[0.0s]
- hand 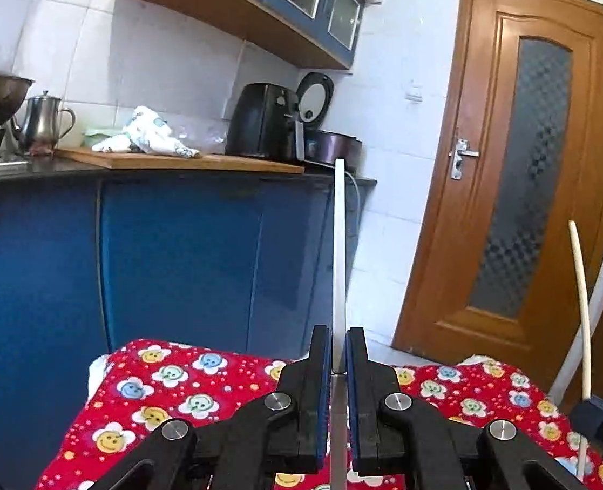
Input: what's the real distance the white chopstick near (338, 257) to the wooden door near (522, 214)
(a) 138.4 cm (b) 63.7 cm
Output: a
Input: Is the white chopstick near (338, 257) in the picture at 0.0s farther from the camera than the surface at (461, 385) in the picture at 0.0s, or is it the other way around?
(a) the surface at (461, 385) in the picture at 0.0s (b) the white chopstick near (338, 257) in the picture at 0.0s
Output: a
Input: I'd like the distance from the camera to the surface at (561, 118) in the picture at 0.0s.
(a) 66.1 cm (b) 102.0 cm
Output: b
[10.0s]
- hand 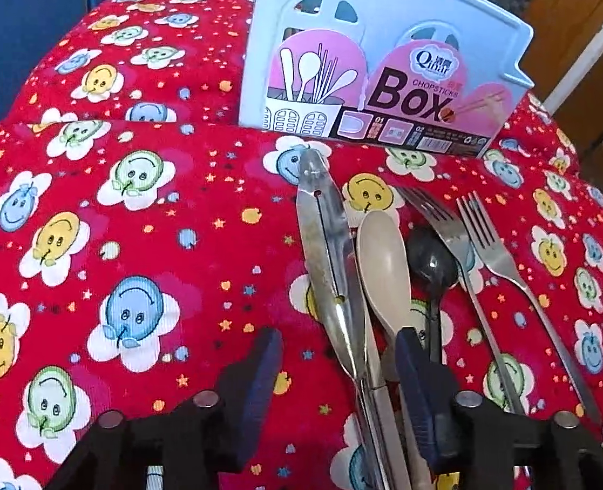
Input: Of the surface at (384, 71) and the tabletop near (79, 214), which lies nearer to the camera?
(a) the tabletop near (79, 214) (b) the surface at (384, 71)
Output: a
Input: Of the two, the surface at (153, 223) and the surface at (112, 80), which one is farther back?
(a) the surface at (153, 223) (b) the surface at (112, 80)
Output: b
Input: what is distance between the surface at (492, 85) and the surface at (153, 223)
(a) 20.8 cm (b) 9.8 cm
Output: a
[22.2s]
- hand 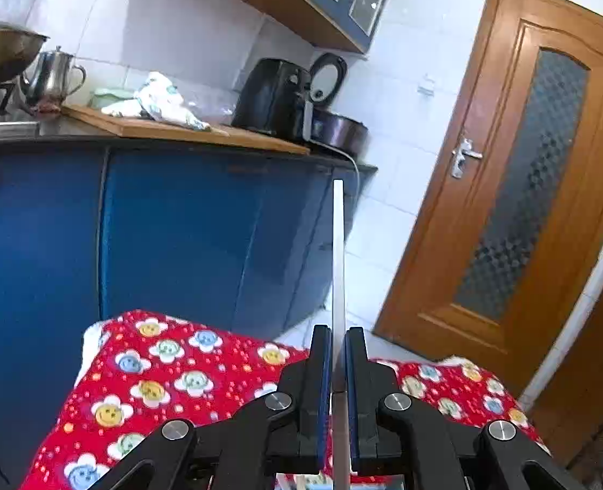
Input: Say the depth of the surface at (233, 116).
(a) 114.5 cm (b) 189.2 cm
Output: a
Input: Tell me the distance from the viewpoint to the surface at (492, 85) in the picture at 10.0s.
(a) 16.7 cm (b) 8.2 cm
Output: a
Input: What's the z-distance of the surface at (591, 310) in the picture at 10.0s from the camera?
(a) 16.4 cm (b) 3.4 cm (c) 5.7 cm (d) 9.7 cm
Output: a
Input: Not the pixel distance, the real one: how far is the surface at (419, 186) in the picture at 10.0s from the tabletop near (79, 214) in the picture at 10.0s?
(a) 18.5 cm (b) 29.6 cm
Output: a
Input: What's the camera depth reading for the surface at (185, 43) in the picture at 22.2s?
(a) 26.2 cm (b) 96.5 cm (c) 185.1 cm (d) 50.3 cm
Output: b
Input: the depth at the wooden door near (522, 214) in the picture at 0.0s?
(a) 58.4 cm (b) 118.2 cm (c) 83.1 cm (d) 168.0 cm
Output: b
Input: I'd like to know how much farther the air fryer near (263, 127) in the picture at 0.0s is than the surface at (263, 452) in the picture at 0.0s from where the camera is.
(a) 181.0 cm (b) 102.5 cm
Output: b
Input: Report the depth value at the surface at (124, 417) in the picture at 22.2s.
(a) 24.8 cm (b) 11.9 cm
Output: a
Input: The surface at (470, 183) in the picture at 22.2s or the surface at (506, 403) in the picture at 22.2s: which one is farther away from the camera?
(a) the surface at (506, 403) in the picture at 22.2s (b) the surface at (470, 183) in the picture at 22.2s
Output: b
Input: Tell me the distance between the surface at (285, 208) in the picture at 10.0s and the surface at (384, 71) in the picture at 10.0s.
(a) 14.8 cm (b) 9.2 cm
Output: b
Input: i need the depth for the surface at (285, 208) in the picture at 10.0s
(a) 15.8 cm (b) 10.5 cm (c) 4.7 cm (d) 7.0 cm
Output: a
